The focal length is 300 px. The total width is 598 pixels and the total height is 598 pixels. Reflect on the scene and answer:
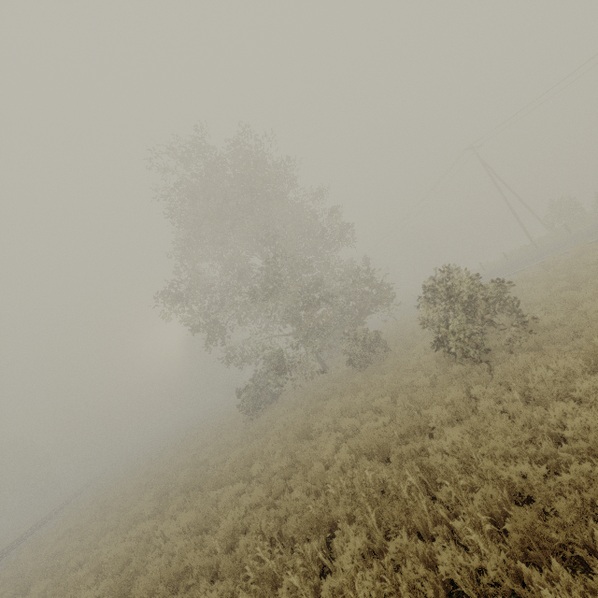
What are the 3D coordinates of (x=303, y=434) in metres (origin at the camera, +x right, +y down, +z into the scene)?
(0.16, 5.32, 11.70)

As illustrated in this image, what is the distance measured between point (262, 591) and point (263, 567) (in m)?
0.31

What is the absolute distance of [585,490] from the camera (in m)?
3.89

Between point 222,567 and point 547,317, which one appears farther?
point 547,317

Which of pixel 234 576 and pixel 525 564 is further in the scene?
pixel 234 576

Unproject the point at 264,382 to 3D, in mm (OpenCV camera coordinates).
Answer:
(-2743, 6726, 24047)

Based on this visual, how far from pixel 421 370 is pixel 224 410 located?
3051cm

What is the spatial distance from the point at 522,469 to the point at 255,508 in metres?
6.93

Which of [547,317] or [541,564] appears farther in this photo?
[547,317]

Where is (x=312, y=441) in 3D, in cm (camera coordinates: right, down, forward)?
(51, 533, 1118)

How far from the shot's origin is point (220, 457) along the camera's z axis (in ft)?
49.0

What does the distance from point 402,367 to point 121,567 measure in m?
11.8

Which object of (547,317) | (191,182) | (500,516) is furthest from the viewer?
(191,182)

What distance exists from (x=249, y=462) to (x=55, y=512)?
95.6 feet

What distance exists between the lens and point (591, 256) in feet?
42.7

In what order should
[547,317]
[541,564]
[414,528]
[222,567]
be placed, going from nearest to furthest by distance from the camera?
[541,564] → [414,528] → [222,567] → [547,317]

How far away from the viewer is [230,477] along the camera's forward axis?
11.9m

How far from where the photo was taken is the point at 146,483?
59.9ft

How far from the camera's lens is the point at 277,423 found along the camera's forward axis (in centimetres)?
1512

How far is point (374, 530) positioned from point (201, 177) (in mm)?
21667

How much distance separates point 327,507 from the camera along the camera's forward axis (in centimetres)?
639

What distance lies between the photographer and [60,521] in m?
22.5
